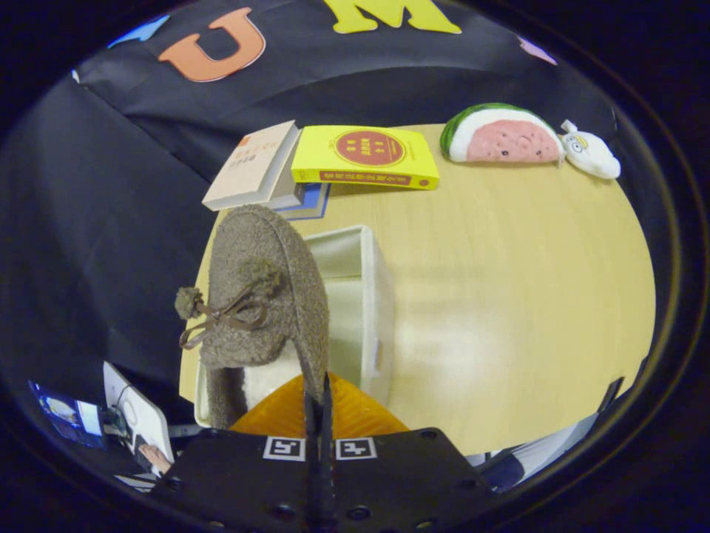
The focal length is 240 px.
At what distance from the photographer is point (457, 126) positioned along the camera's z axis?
0.358 metres

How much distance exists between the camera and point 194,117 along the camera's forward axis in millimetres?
503

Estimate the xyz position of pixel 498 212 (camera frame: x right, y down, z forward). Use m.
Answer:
(0.269, -0.112, 0.371)

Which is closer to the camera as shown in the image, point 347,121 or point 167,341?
point 347,121

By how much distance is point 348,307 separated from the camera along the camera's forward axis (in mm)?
360

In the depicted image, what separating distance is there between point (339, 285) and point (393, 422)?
304 mm

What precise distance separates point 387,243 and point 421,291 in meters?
0.111

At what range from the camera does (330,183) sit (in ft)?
1.617

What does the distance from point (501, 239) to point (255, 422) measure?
42.4 cm

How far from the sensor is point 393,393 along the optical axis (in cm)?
28.2

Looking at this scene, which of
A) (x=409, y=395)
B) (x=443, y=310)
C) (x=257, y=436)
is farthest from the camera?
(x=443, y=310)

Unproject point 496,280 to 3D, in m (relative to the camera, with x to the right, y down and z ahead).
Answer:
(0.225, 0.024, 0.327)

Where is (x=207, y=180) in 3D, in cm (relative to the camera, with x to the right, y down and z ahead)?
(-62.2, -43.6, 82.0)

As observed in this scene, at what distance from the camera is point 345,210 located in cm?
45.3

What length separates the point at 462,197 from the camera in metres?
0.402

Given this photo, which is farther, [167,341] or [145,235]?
[167,341]

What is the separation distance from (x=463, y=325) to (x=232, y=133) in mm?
901

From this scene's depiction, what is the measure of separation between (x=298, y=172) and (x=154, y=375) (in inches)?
40.84

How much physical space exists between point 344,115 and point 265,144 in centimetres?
30.5

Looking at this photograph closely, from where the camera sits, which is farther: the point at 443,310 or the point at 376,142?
the point at 376,142

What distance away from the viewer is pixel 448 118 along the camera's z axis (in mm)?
560

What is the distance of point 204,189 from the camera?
825 mm

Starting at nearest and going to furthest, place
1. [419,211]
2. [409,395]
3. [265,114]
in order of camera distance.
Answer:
[409,395], [419,211], [265,114]
